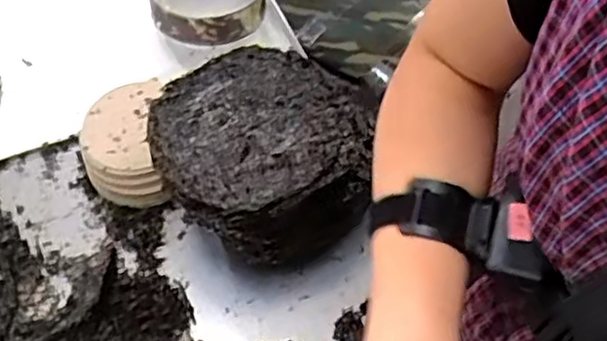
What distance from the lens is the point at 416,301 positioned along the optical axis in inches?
14.76

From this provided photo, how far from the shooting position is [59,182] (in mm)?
812

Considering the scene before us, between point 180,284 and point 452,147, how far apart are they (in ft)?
1.39

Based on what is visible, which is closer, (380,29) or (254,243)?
(254,243)

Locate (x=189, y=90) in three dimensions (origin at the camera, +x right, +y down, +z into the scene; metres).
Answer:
(-0.123, -0.087, 0.699)

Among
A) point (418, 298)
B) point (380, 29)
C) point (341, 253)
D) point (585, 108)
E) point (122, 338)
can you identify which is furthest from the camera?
point (380, 29)

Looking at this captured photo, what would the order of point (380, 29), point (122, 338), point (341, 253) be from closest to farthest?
point (122, 338) < point (341, 253) < point (380, 29)

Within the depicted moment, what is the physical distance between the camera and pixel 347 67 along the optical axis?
1143 mm

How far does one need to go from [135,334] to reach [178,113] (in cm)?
23.4

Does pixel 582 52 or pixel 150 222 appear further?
pixel 150 222

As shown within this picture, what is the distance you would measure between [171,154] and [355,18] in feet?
2.17

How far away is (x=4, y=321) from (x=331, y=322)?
35.4 cm

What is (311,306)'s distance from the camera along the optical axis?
2.361 feet

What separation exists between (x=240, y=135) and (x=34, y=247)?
296 mm

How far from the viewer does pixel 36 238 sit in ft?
2.51

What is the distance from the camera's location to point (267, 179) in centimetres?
63.9

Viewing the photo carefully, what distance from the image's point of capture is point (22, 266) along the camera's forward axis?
73.7 cm

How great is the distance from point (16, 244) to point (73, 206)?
79 millimetres

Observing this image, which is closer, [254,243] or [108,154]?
[254,243]

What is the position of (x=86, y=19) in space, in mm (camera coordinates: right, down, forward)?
(-470, -328, 1384)

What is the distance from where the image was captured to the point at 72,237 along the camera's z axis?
763 mm

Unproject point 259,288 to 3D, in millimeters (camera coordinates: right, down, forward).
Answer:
(-49, 132, 732)

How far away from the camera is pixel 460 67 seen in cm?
39.2
